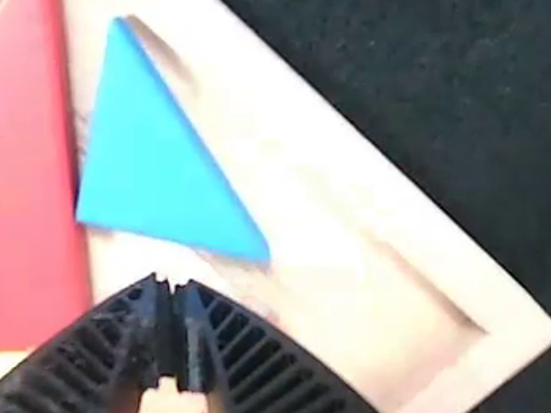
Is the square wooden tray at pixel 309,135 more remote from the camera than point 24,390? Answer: Yes.
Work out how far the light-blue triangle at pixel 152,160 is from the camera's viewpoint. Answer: About 0.130 m.
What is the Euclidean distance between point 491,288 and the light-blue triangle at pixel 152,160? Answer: About 0.070 m.
